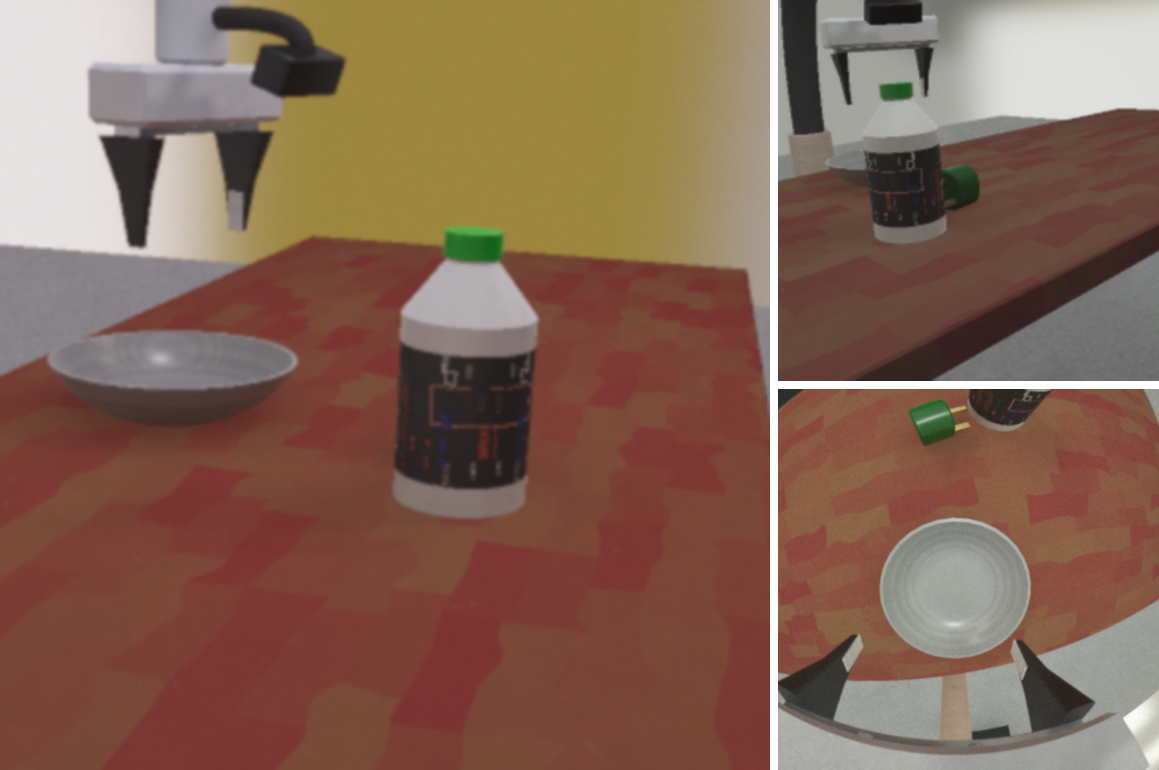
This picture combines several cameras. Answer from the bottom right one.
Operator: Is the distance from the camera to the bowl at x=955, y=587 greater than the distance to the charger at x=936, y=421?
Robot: yes
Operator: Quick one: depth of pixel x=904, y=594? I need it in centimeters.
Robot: 19.5 cm.
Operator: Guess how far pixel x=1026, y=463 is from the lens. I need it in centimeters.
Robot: 17.3 cm, roughly.
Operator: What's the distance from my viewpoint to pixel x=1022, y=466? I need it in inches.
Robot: Close to 6.9 in.
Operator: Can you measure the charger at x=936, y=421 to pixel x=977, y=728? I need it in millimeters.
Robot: My estimate is 2106 mm.
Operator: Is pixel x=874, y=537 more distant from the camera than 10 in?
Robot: no
